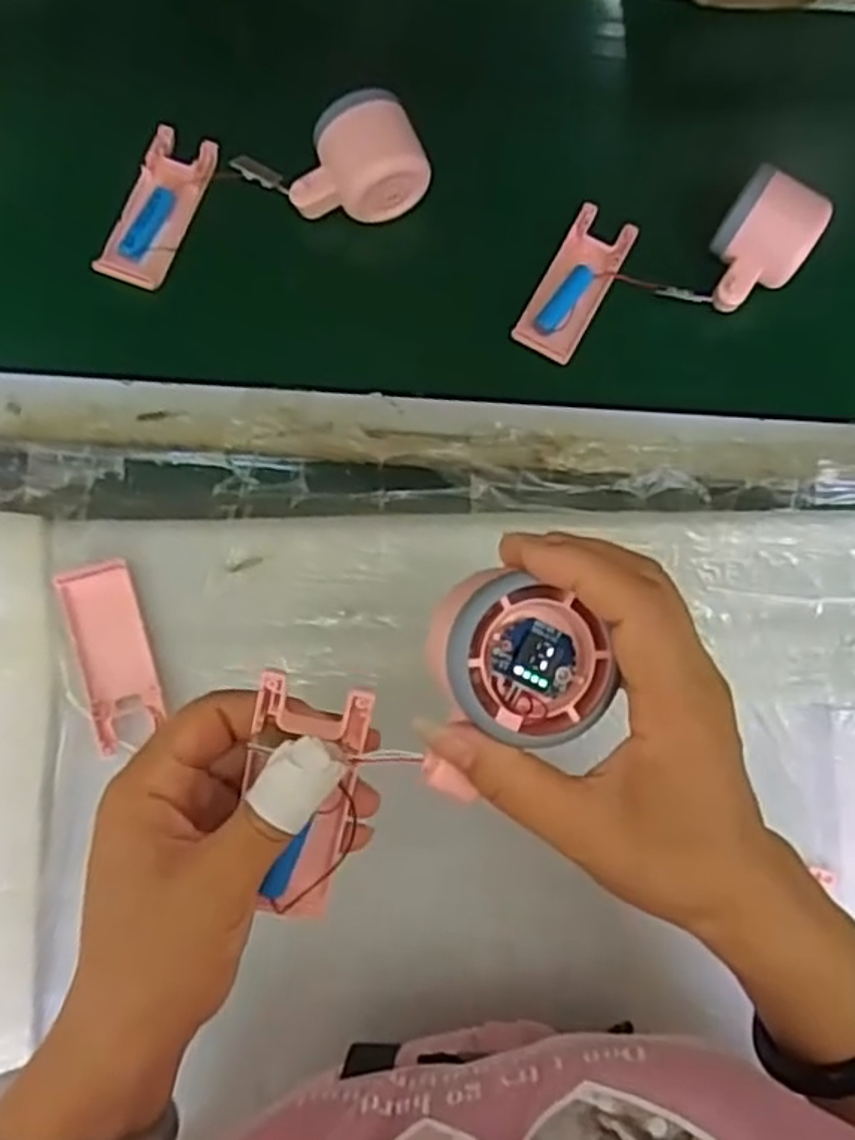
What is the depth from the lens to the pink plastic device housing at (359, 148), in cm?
53.5
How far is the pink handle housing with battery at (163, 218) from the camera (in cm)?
54.3
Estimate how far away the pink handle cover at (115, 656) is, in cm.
48.3
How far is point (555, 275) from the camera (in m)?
0.54
